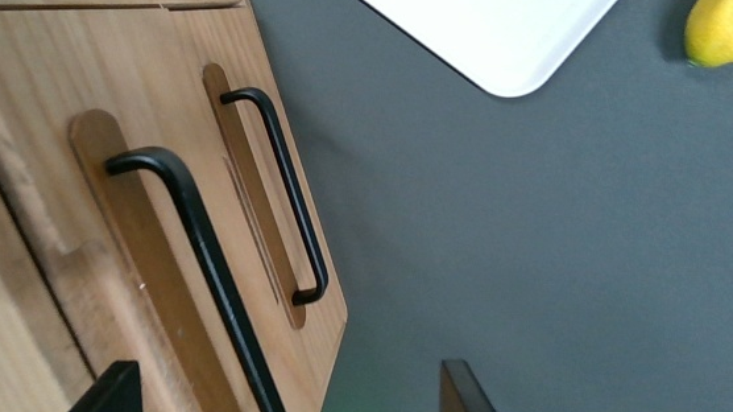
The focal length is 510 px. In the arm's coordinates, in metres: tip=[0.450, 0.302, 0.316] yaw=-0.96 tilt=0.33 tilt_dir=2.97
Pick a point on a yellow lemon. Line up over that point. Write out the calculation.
Yellow lemon: at (708, 38)
Going straight down, the gripper lands at: (394, 124)
Error right in the picture ≈ 0.218 m
Error up in the picture ≈ 0.077 m
Picture right, in the arm's axes = (cos(yaw), sin(yaw)) = (cos(-0.96), sin(-0.96)) = (0.574, -0.819)
Picture up, in the arm's axes = (-sin(yaw), cos(yaw)) = (0.819, 0.574)
Move = error right × picture right + error up × picture up = 0.218 × (0.574, -0.819) + 0.077 × (0.819, 0.574) = (0.188, -0.134) m
Goal = tip + move = (0.450, 0.302) + (0.188, -0.134) = (0.638, 0.168) m
Distance to move = √(0.188² + (-0.134)²) = 0.231 m
Lined up to begin with (within 0.02 m)? 0.231 ≥ 0.02, so no
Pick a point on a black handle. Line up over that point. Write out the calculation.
Black handle: at (157, 160)
Going straight down, the gripper lands at: (394, 124)
Error right in the picture ≈ -0.072 m
Error up in the picture ≈ 0.045 m, ignoring height (the point only appears below the landing spot because of the viewpoint)
Picture right, in the arm's axes = (cos(yaw), sin(yaw)) = (cos(-0.96), sin(-0.96)) = (0.574, -0.819)
Picture up, in the arm's axes = (-sin(yaw), cos(yaw)) = (0.819, 0.574)
Move = error right × picture right + error up × picture up = -0.072 × (0.574, -0.819) + 0.045 × (0.819, 0.574) = (-0.004, 0.085) m
Goal = tip + move = (0.450, 0.302) + (-0.004, 0.085) = (0.446, 0.387) m
Distance to move = √((-0.004)² + 0.085²) = 0.085 m
Lined up to begin with (within 0.02 m)? 0.085 ≥ 0.02, so no
